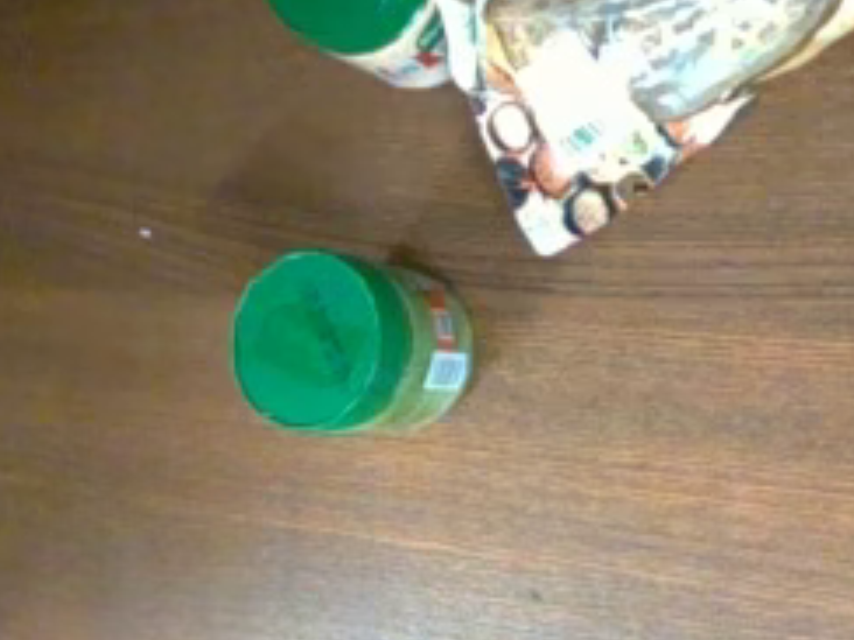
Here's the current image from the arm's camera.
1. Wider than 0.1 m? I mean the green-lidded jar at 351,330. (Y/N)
N
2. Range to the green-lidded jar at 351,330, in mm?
410 mm
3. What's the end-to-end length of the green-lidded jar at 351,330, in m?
0.093 m
